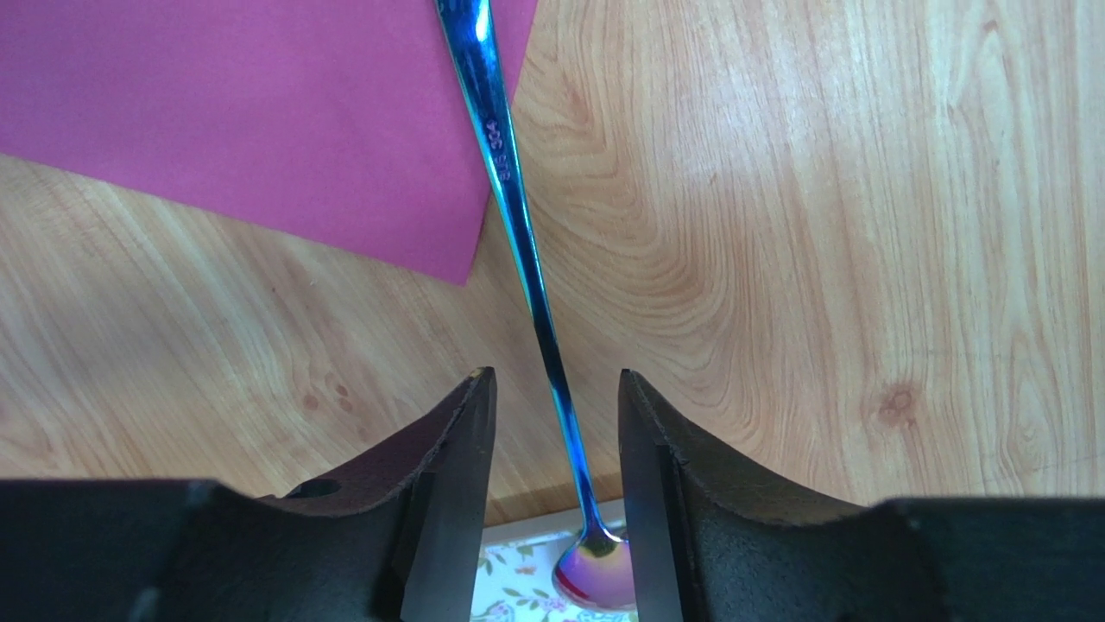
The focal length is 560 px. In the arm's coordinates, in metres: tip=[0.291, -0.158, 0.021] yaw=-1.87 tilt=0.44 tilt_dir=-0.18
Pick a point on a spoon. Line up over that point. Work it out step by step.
Spoon: at (592, 573)
Spot straight below the gripper: (560, 361)
Error right in the picture ~ 0.013 m
Error up in the picture ~ -0.083 m
Picture right, in the arm's axes = (cos(yaw), sin(yaw)) = (cos(-1.87), sin(-1.87)) = (-0.295, -0.956)
Picture up, in the arm's axes = (-sin(yaw), cos(yaw)) = (0.956, -0.295)
Move = error right * picture right + error up * picture up = 0.013 * (-0.295, -0.956) + (-0.083) * (0.956, -0.295) = (-0.083, 0.012) m
New position = tip + move = (0.291, -0.158) + (-0.083, 0.012) = (0.208, -0.146) m
Length of the move = sqrt((-0.083)**2 + 0.012**2) = 0.084 m
Lined up before the move (within 0.02 m)? 0.084 >= 0.02, so no
